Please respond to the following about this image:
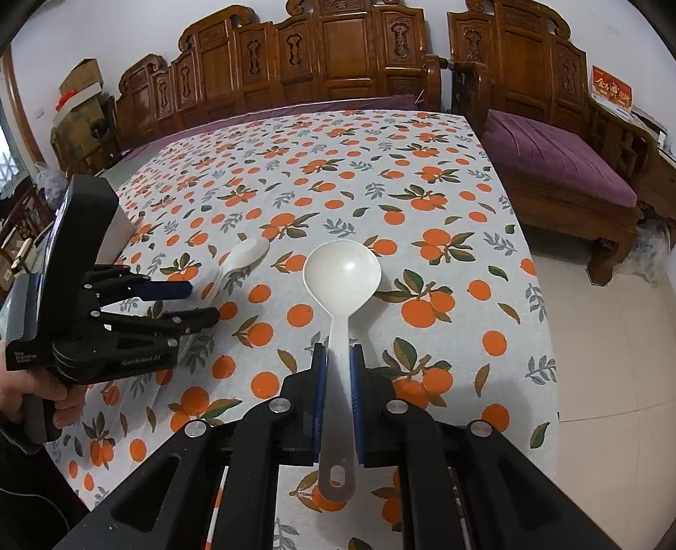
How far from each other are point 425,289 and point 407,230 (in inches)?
2.90

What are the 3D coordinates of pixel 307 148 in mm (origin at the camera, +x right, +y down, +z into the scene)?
(-51, -215, 426)

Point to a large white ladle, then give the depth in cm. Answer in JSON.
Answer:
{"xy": [341, 276], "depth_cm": 19.6}

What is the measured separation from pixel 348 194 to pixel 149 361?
0.876 ft

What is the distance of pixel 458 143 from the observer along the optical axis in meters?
0.396

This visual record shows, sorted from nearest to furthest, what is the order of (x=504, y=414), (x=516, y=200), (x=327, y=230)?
(x=504, y=414) → (x=327, y=230) → (x=516, y=200)

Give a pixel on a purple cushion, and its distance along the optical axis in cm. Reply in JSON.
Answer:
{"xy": [556, 161], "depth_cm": 52.2}

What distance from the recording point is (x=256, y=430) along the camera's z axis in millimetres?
66

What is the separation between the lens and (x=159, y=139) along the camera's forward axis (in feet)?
4.485

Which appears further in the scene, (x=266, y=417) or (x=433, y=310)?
(x=433, y=310)

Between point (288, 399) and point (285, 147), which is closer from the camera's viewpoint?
point (288, 399)

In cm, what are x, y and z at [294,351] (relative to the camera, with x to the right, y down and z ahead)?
(-3.2, 5.6, 19.2)

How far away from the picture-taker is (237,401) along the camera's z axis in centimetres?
17.0

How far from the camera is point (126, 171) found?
640 mm

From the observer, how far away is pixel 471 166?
0.338 meters

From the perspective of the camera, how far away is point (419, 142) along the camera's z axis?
400mm

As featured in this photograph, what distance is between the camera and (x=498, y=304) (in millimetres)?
194

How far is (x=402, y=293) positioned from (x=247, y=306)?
0.431 feet

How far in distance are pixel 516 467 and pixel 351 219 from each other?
26.1cm
